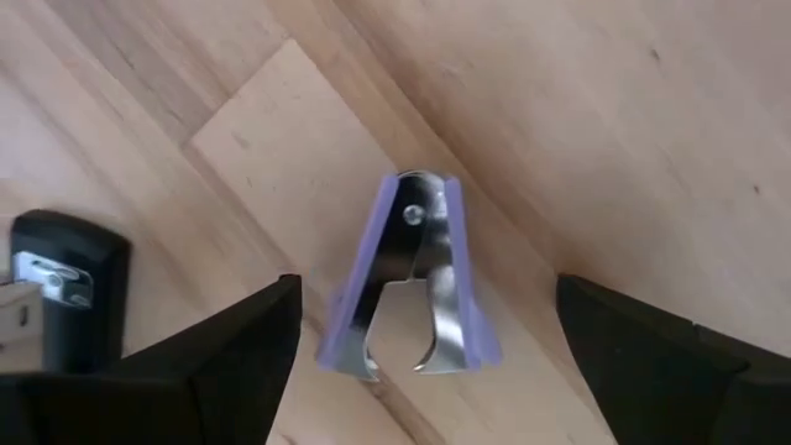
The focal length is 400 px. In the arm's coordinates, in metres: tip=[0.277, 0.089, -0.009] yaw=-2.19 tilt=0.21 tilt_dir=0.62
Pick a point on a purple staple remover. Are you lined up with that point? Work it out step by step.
Purple staple remover: pixel (413, 245)
Where the gripper would land: (435, 295)
Offset right in the image ~ -0.006 m
Offset up in the image ~ 0.017 m
Image right, in the arm's axes = (cos(yaw), sin(yaw)) = (cos(-2.19), sin(-2.19)) = (-0.580, -0.814)
Image up, in the arm's axes = (-sin(yaw), cos(yaw)) = (0.814, -0.580)
Move = offset right * image right + offset up * image up = -0.006 * (-0.580, -0.814) + 0.017 * (0.814, -0.580) = (0.017, -0.005) m
Goal = tip + move = (0.277, 0.089) + (0.017, -0.005) = (0.294, 0.084) m
Length of the move = sqrt(0.017**2 + (-0.005)**2) = 0.018 m
Lined up (within 0.02 m)? 0.018 < 0.02, so yes
